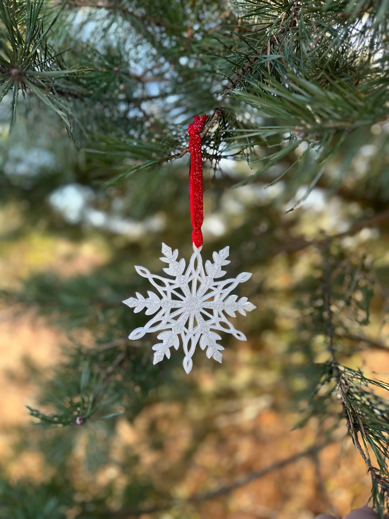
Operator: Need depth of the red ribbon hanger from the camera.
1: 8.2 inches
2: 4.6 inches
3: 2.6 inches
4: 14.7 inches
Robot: 4
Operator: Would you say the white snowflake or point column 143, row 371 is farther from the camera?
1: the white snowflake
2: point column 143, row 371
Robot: 2
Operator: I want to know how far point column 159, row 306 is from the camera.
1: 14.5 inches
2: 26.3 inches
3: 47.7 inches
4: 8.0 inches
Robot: 1
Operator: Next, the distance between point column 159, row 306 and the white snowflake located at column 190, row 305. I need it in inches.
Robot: 0.9 inches
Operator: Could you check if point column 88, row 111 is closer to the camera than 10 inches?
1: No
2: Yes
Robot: 1
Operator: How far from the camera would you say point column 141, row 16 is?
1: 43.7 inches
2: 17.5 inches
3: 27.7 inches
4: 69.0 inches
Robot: 2
